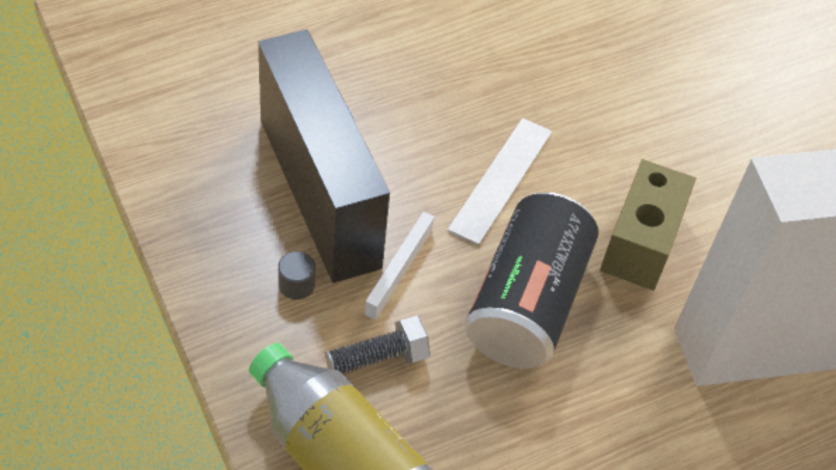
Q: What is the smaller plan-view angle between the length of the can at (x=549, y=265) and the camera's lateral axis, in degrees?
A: 69 deg.
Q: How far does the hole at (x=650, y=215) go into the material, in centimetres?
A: 1.7 cm.
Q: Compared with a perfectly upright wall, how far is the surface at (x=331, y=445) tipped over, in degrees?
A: 59 deg.
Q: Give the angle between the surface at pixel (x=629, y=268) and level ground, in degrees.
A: 90 deg.
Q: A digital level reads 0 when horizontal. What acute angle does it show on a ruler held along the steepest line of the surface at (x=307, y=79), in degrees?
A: 0 deg.
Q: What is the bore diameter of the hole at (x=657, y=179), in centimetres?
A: 1.5 cm.
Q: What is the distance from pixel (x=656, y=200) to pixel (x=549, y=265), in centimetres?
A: 12.0 cm.
